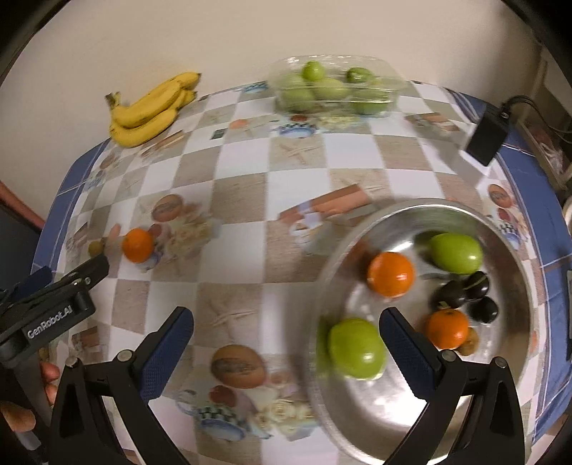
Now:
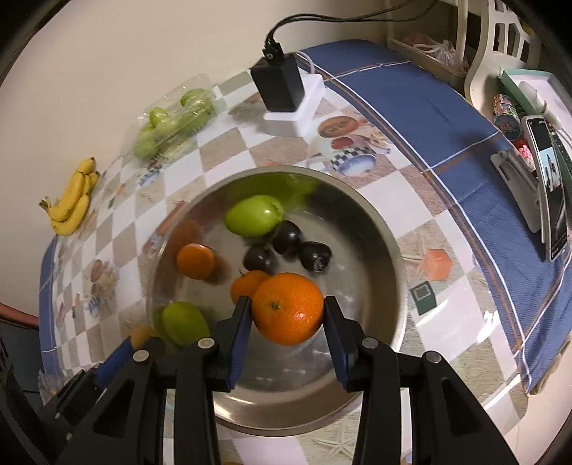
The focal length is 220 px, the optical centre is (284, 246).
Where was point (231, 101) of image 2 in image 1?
[403, 105]
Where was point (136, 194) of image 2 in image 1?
[271, 141]
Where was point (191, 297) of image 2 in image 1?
[359, 312]
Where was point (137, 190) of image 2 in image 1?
[272, 137]
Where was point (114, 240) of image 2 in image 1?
[218, 182]
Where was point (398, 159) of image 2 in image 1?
[531, 250]
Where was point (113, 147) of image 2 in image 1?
[231, 75]
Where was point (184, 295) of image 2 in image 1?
[352, 308]
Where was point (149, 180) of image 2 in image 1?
[296, 134]
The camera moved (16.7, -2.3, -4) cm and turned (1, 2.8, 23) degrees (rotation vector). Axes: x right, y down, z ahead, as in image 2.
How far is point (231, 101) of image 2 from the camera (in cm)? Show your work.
Match in image 1: (403, 105)
Lens distortion: too large to triangulate
Depth ≈ 31.3 cm
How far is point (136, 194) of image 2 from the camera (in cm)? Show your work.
Match in image 1: (271, 141)
Lens distortion: too large to triangulate
Depth ≈ 29.6 cm
